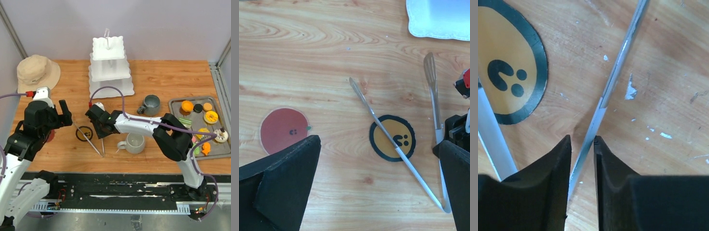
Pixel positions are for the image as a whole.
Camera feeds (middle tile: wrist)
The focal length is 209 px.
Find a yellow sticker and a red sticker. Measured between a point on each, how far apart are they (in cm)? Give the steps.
Yellow sticker: pixel (382, 142), depth ≈ 37.9 cm
Red sticker: pixel (283, 130), depth ≈ 35.3 cm
Gap in the image plane ≈ 17.0 cm
Depth gap = 37.9 - 35.3 = 2.6 cm
Distance = √(gap in the image plane² + depth gap²) = √(17.0² + 2.6²) = 17.2 cm
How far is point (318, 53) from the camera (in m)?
0.387
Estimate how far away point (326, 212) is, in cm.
34.3
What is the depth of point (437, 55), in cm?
42.9
